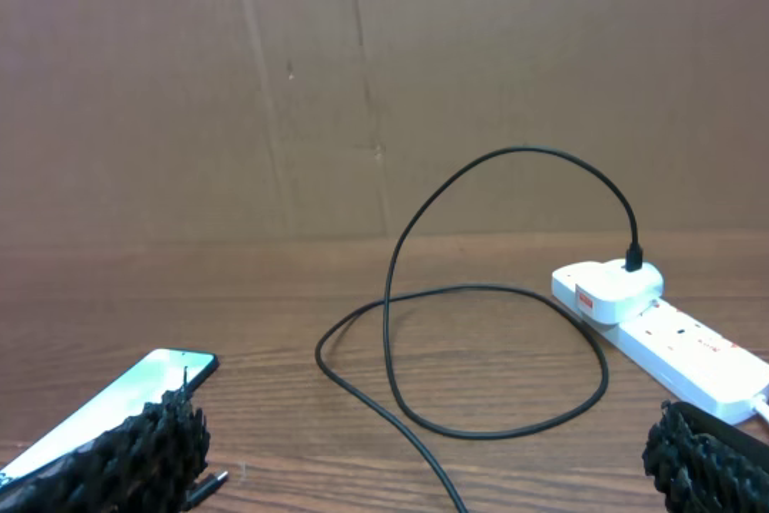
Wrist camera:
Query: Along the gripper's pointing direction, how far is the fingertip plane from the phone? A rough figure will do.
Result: ~10 inches.
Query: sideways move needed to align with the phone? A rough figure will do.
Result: Left 10 inches.
